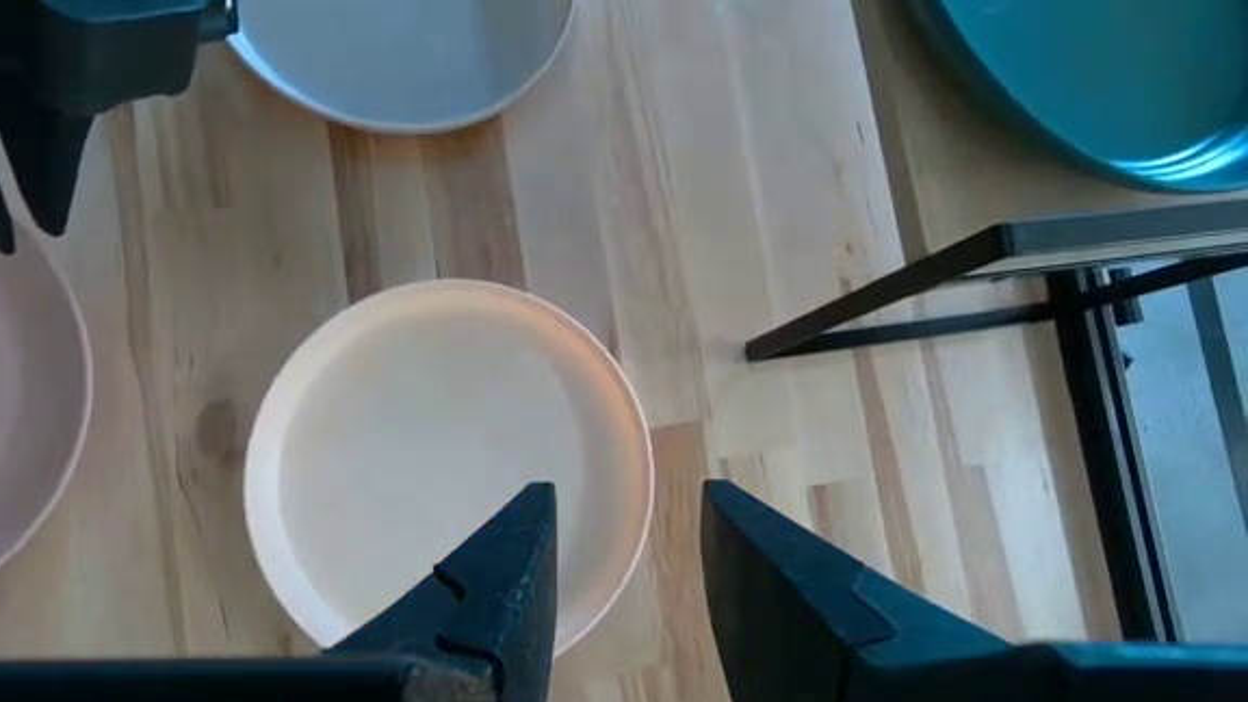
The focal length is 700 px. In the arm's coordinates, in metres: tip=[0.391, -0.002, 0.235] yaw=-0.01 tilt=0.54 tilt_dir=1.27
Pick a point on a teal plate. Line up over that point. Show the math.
Teal plate: pixel (1110, 74)
Going straight down, the gripper lands at: (506, 506)
Offset right in the image ~ 0.208 m
Offset up in the image ~ 0.157 m
Image right, in the arm's axes = (cos(yaw), sin(yaw)) = (cos(-0.01), sin(-0.01)) = (1.000, -0.010)
Image up, in the arm's axes = (-sin(yaw), cos(yaw)) = (0.010, 1.000)
Move = offset right * image right + offset up * image up = 0.208 * (1.000, -0.010) + 0.157 * (0.010, 1.000) = (0.210, 0.155) m
New position = tip + move = (0.391, -0.002) + (0.210, 0.155) = (0.601, 0.153) m
Distance to move = sqrt(0.210**2 + 0.155**2) = 0.261 m
Lined up before moving (within 0.02 m)? 0.261 >= 0.02, so no
